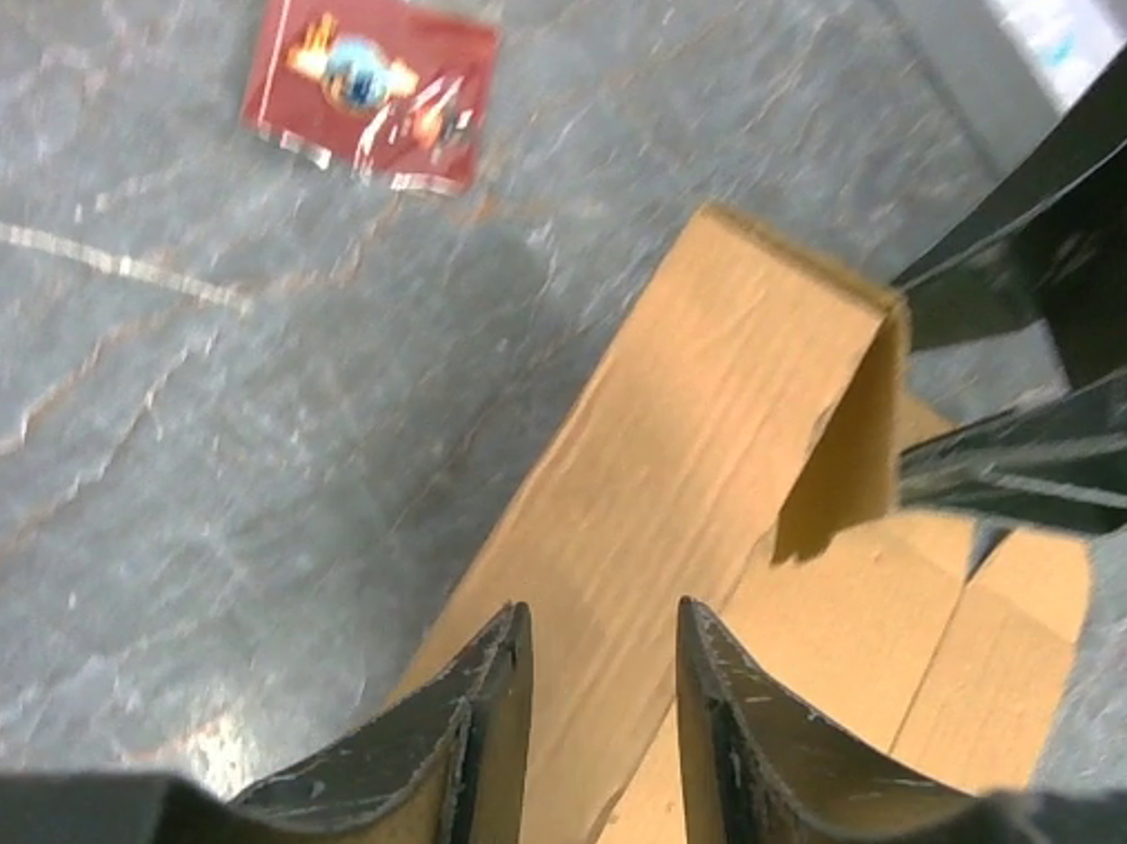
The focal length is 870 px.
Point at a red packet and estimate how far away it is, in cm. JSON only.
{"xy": [370, 81], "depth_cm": 26.9}
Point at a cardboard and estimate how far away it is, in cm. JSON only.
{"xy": [721, 467], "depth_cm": 18.6}
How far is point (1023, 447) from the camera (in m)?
0.204
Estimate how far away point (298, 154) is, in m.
0.267
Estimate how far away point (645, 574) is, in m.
0.180
